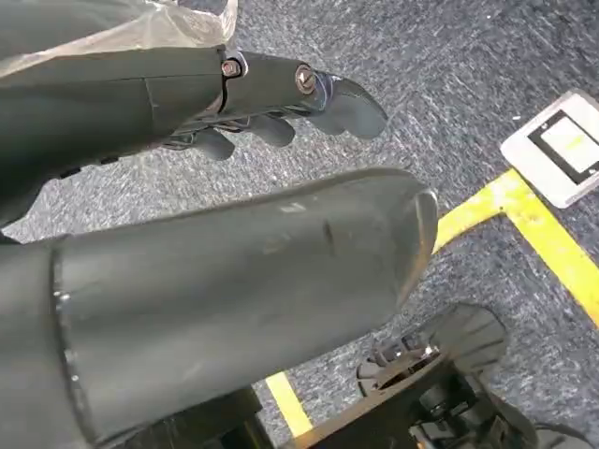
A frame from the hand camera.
Which is closer: the spot at (570, 40), the spot at (404, 21)? Answer: spot at (570, 40)
For this image, determine the depth of the spot at (397, 65). Use m. Just the number. Answer: 0.615
Give me the depth of the spot at (521, 224). Use m. Just the number. Answer: 0.534
